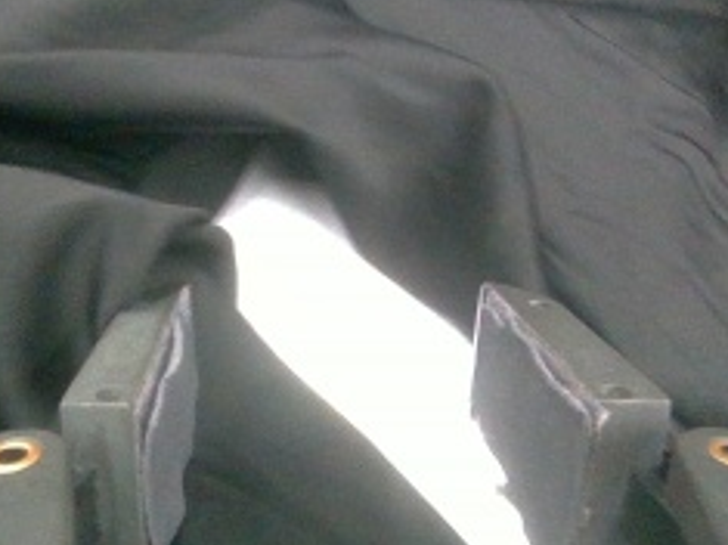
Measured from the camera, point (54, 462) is 0.06 m away.
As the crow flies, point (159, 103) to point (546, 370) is 0.10 m.
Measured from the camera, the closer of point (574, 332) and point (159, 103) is point (574, 332).
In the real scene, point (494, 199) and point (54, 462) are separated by 0.13 m, point to point.
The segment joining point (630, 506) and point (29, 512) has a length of 0.06 m.
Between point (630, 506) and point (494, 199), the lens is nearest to point (630, 506).
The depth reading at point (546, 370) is 0.08 m.
